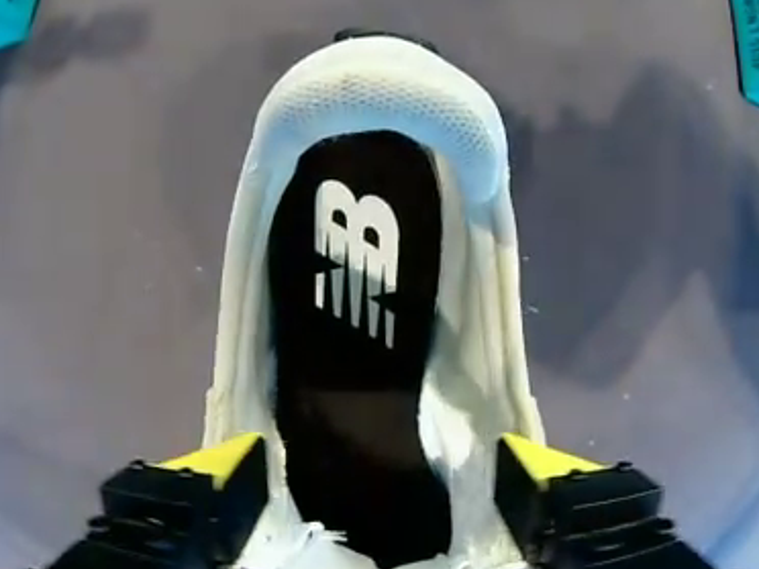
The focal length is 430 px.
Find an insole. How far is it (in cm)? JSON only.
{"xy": [358, 223], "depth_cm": 14.0}
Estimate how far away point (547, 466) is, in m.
0.086
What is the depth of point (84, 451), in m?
0.194
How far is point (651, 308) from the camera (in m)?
0.206
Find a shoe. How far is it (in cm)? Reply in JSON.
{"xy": [370, 311], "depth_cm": 14.9}
